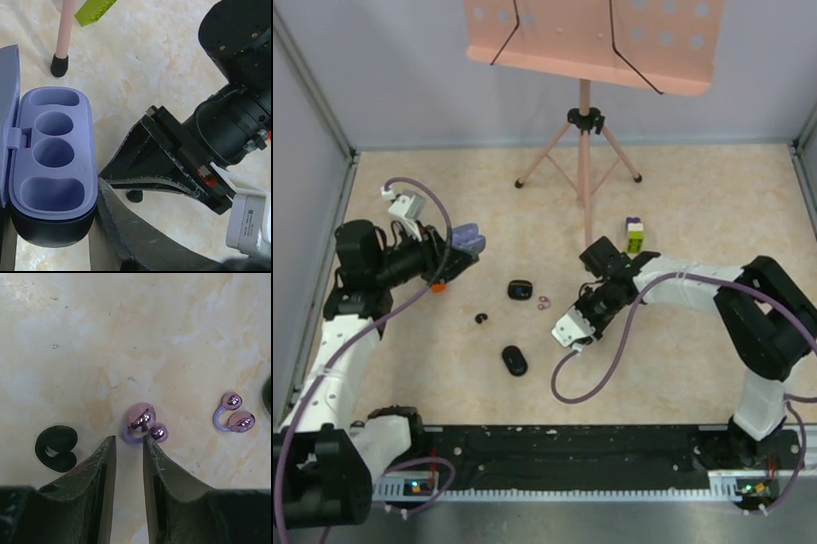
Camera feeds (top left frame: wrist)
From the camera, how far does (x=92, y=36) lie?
0.496 meters

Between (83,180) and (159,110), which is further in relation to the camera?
(159,110)

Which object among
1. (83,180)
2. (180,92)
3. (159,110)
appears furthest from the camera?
(180,92)

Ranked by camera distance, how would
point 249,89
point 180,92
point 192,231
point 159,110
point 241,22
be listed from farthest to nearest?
point 180,92
point 192,231
point 159,110
point 249,89
point 241,22

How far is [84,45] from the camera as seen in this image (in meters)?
0.481

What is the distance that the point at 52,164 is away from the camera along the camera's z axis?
12.2cm

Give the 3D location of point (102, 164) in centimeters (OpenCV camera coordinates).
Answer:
(-3.9, 3.3, 42.8)

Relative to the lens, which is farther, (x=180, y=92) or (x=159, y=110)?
(x=180, y=92)

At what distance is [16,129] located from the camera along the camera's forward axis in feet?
0.375

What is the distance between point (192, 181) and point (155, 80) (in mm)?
244

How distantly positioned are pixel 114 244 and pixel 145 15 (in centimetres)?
54.9

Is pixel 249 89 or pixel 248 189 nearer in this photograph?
pixel 248 189

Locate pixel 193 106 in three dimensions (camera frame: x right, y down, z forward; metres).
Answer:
(0.081, -0.043, 0.578)

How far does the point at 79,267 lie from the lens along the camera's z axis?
1.192 ft

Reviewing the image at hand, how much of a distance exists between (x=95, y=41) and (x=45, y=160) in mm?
399

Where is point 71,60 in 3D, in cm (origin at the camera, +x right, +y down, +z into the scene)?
(-8.0, -9.4, 45.5)

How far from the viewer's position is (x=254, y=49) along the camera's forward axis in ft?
0.939

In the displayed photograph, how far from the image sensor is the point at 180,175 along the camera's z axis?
1.124 ft

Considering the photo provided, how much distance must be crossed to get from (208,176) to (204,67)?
1.119 feet

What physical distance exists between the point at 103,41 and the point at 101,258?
452mm

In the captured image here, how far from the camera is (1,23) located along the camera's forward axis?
40.6 cm

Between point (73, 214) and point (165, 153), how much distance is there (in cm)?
26.2

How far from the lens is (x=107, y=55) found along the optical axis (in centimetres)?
50.0
